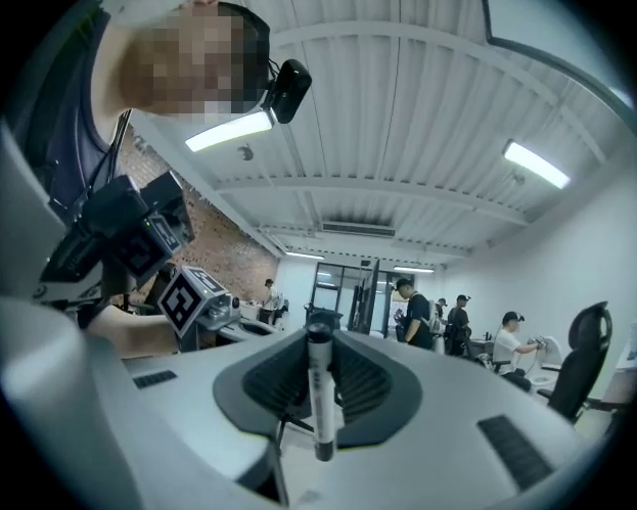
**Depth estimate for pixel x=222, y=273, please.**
3016 mm

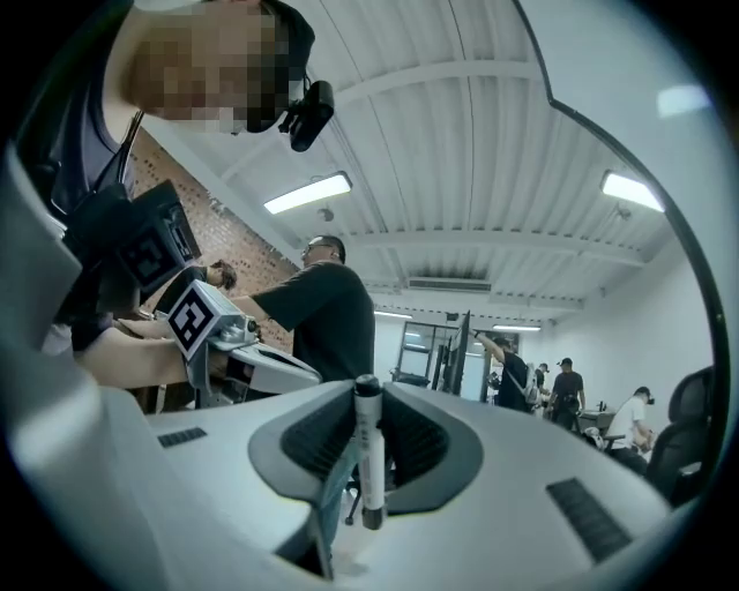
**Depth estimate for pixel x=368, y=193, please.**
1889 mm

